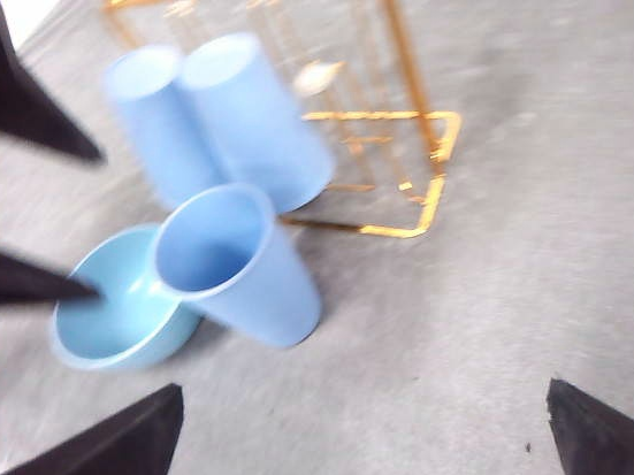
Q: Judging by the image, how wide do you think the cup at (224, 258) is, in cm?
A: around 7.4 cm
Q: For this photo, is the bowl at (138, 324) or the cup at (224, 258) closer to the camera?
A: the cup
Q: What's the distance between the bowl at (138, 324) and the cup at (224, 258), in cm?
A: around 12.0 cm
